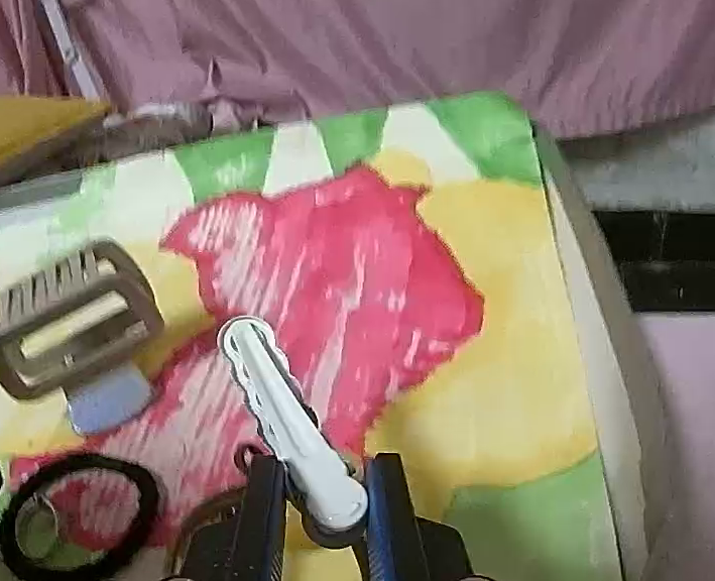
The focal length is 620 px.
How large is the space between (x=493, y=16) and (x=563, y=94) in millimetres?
206

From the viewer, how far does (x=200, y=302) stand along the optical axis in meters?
0.254

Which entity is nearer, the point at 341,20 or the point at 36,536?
the point at 36,536

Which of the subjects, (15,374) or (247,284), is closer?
(15,374)

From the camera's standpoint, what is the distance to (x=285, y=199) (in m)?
0.293

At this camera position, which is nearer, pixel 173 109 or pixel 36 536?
pixel 36 536

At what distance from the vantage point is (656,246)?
4.366 feet

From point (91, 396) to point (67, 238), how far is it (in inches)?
6.02

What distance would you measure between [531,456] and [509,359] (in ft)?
0.134

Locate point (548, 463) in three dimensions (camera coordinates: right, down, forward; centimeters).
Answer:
(5.3, 4.7, 16.1)

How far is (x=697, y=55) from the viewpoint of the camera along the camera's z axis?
1.002m

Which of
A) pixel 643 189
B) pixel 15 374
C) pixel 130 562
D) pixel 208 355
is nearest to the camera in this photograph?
pixel 130 562

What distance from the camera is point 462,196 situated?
10.51 inches

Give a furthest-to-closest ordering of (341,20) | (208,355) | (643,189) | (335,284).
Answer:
(643,189), (341,20), (335,284), (208,355)

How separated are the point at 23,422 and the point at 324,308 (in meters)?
0.126

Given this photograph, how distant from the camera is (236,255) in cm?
27.8

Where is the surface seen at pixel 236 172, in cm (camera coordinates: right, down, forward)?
(-6.0, -5.9, 30.5)

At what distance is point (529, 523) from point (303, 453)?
6.8cm

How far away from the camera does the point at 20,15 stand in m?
1.180

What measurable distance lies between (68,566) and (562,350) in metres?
0.168

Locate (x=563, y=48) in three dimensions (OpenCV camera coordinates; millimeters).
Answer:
(397, -462, 1080)

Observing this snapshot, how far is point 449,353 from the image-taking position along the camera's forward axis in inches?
8.06

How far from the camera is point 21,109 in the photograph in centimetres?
76.0
